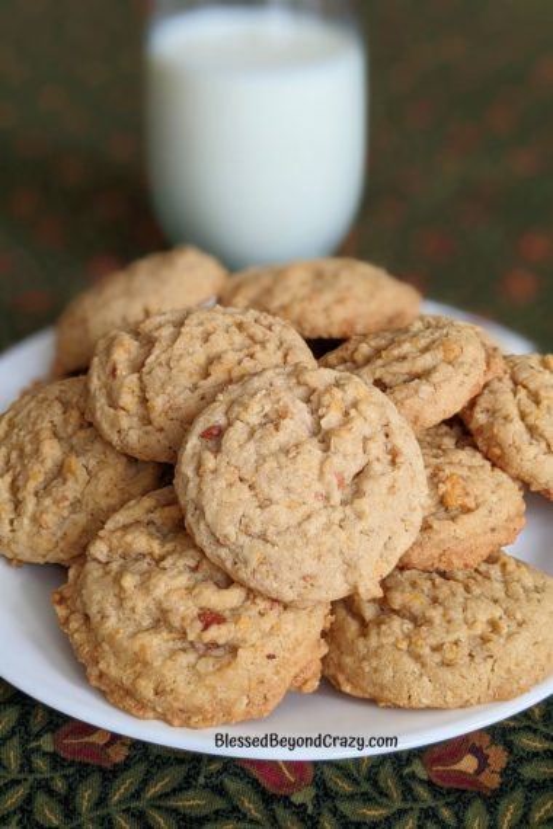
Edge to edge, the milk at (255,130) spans 3.0 inches.
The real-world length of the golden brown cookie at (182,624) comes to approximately 2.4 inches.
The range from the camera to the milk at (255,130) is 21.7 inches.
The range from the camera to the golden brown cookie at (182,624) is 14.7 inches.
